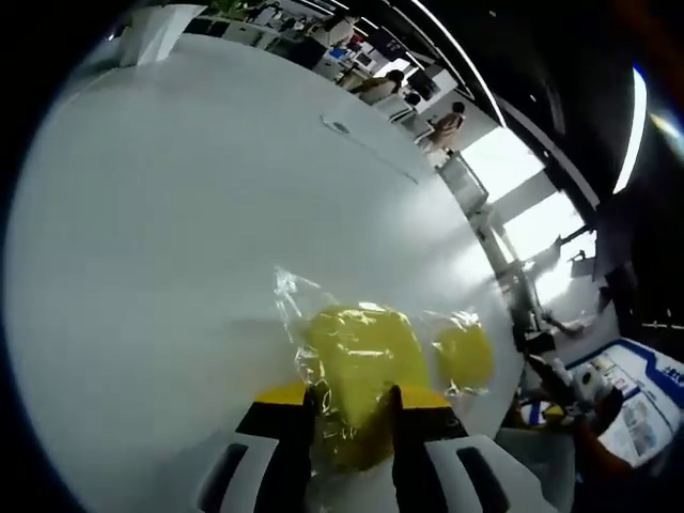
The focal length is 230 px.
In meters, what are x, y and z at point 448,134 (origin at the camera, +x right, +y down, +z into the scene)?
(1.335, -2.011, 2.533)

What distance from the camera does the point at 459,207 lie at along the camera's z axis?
81.8 cm

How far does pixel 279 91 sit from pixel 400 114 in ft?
7.715

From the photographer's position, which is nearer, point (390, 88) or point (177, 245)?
point (177, 245)

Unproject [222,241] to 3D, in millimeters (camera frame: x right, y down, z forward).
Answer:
(-82, -22, 124)

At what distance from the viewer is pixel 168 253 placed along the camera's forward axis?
0.310ft

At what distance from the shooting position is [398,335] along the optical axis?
127 millimetres

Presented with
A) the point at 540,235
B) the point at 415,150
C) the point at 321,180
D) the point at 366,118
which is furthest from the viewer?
the point at 540,235

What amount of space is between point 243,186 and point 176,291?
99mm

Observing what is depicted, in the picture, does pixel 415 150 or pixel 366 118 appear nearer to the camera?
pixel 366 118

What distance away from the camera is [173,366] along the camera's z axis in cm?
7.5

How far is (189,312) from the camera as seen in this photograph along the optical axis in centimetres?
9.3

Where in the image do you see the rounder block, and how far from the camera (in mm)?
(463,353), 213 mm

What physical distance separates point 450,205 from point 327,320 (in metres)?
0.727

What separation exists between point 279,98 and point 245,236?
29.5cm

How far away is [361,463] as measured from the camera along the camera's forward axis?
78mm

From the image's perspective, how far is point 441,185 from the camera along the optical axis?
0.793m

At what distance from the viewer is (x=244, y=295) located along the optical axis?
4.71 inches
